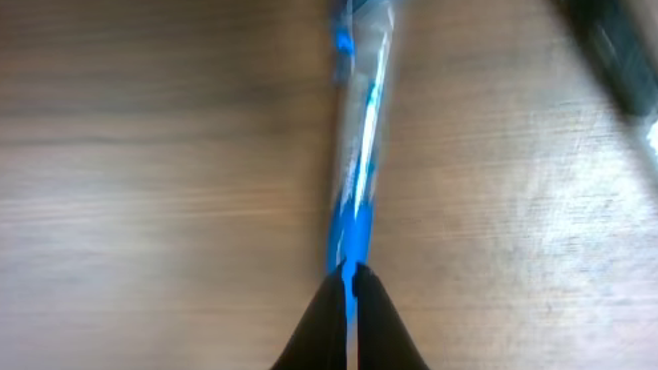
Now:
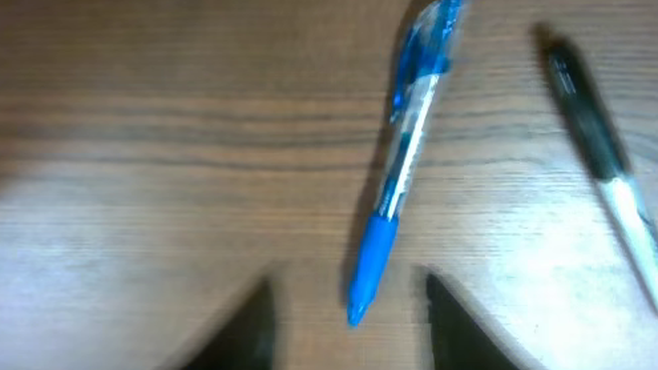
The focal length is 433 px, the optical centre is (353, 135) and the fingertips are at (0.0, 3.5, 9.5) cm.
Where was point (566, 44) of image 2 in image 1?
out of view
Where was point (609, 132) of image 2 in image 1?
[644, 43]
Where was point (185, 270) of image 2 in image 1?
[108, 271]
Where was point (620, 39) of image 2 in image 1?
out of view
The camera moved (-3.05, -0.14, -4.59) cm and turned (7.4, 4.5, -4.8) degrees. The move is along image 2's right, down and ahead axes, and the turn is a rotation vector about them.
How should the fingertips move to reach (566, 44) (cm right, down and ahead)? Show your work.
In image 1: out of view, so can't triangulate
Estimated depth ≈ 14.5 cm
Right of the camera = (x - centre x) * depth / focal length = (566 - 353) * 14.5 / 433 = 7.1 cm
Down from the camera = (y - centre y) * depth / focal length = (44 - 135) * 14.5 / 433 = -3.0 cm
Offset = (right, down, depth) - fingertips = (7.1, -3.0, 14.5) - (0.0, 3.5, 9.5) = (7.1, -6.5, 5.0) cm
Is that point where the fingertips would close? no
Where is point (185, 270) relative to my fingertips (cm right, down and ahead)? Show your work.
In image 1: (108, 271)
Lens distortion: small
With the camera's turn undone = (108, 271) rotated by (-7.4, -4.5, 4.8) degrees = (33, 319)
Parallax in x = 33 - 185 = -152 px
Pixels from centre = 33 - 353 = -320 px
Depth = (focal length * move right - pixels from centre * move ahead) / parallax = (433 * (-3.05) - (-320) * (-4.59)) / (-152) = (-1320.65 - 1468.8) / (-152) = -2789.45 / (-152) = 18.4 cm
Right of the camera = (x - centre x) * depth / focal length = (185 - 353) * 18.4 / 433 = -7.1 cm
Down from the camera = (y - centre y) * depth / focal length = (270 - 135) * 18.4 / 433 = 5.7 cm
Offset = (right, down, depth) - fingertips = (-7.1, 5.7, 18.4) - (0.0, 3.5, 9.5) = (-7.1, 2.2, 8.9) cm
Is that point where the fingertips would close? no
